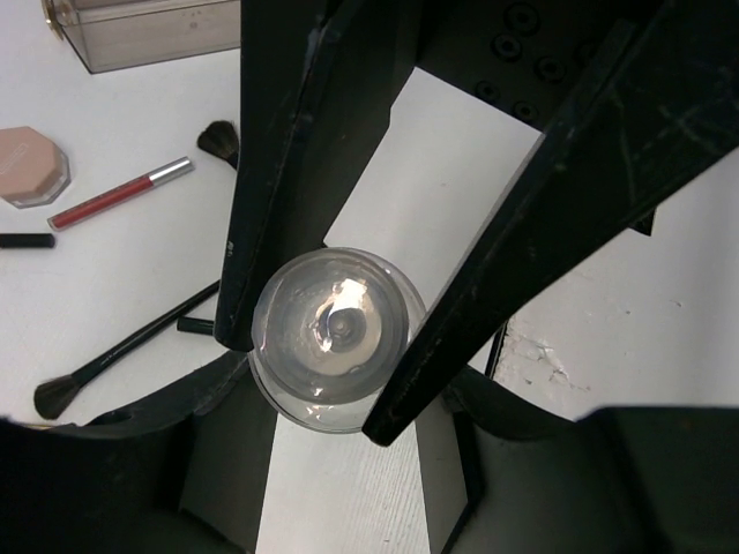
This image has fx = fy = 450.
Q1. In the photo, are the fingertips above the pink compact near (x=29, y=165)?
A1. No.

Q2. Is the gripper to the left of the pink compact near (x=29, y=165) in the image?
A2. no

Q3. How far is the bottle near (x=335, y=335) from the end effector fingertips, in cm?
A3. Distance is 7.6 cm.

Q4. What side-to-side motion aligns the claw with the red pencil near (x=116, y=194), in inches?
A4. Maybe 8.6 in left.

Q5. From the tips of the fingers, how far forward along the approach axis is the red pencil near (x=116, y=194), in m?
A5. The red pencil near (x=116, y=194): 0.234 m.

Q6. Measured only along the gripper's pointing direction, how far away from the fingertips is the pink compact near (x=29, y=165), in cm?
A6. 23.6 cm or so.

